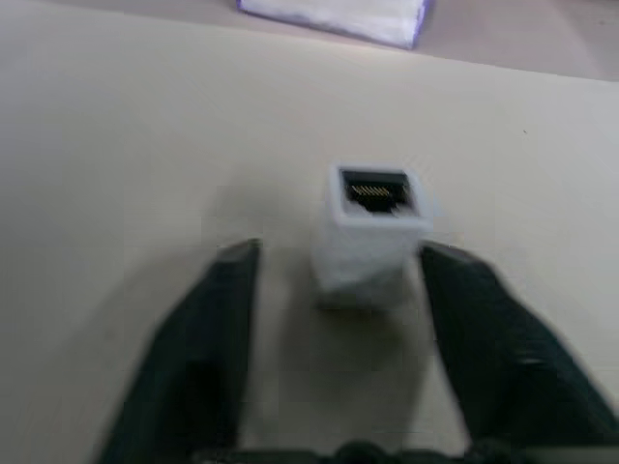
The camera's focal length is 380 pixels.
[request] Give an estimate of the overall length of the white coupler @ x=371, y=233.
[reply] 3.5 cm
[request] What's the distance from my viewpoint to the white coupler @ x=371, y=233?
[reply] 8.6 cm
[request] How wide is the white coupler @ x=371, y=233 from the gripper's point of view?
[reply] 2.4 cm
